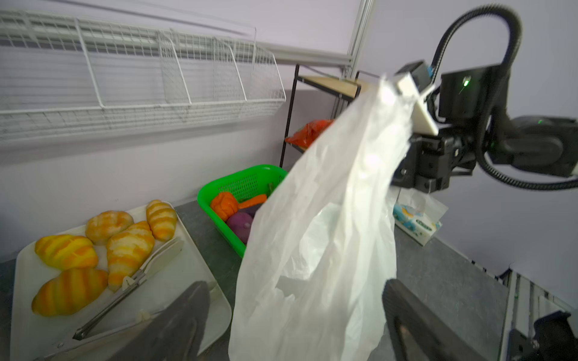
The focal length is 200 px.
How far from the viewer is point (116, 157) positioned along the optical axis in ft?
1.498

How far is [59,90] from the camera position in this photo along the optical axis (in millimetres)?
350

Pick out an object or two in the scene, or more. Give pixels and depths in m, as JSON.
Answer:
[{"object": "white tray", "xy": [182, 272], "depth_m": 0.425}, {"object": "purple onion", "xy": [240, 225], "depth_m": 0.472}, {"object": "tissue pack", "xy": [416, 225], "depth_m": 0.614}]

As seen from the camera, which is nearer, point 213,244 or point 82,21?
point 82,21

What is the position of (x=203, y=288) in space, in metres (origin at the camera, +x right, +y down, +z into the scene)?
(-0.039, 0.045, 0.089)

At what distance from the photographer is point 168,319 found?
6.8 cm

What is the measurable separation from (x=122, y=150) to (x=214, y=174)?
9.40 inches

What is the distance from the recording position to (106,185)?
1.532ft

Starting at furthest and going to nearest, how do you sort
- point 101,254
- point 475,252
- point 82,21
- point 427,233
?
point 475,252 → point 427,233 → point 101,254 → point 82,21

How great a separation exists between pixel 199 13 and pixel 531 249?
101.3 cm

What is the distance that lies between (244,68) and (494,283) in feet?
2.874

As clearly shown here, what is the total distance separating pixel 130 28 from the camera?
0.357m

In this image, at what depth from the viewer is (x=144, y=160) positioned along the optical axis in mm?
499

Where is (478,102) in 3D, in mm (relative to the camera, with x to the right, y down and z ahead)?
(246, -93, 268)

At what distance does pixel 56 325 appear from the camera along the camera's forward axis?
0.320 m

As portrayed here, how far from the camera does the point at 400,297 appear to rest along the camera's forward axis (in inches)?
3.14

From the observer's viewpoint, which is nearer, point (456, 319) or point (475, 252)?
point (456, 319)

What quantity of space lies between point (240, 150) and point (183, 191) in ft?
0.689
